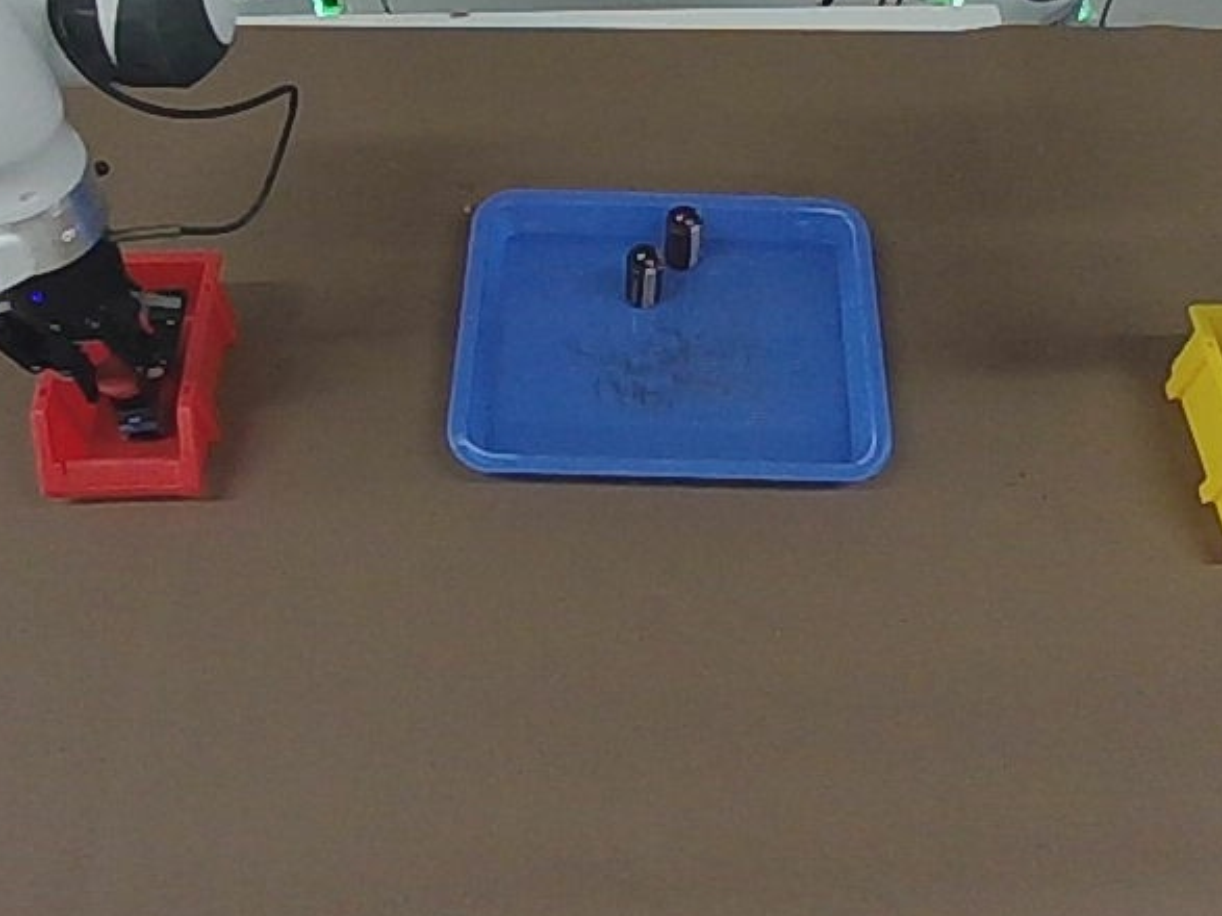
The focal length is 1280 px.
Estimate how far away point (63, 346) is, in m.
0.855
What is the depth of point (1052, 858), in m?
0.809
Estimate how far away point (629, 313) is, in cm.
104.6
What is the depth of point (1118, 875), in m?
0.804
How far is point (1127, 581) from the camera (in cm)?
92.1
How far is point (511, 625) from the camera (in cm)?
89.7
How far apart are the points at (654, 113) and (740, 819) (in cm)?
61.3
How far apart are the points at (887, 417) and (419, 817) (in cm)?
43.6
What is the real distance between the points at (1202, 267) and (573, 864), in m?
0.699
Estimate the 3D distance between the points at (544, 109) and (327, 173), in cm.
20.4
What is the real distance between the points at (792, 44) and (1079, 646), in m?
0.613
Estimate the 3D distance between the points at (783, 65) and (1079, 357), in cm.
39.0
